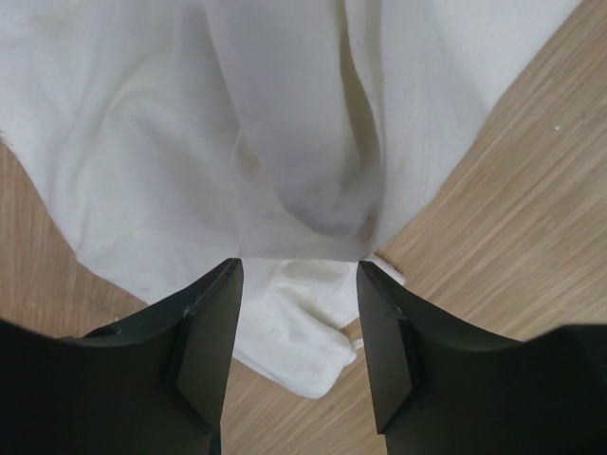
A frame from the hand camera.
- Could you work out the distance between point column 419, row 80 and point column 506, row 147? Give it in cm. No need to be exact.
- 8 cm
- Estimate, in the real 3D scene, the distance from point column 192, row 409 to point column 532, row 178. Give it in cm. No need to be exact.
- 19 cm
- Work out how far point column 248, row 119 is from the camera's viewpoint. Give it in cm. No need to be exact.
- 16 cm
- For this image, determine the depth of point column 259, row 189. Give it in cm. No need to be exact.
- 17 cm
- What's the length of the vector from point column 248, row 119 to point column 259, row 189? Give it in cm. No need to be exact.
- 3 cm
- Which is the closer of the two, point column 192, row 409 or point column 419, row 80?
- point column 192, row 409
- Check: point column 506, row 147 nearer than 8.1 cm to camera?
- nope
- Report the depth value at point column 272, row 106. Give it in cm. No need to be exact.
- 16 cm
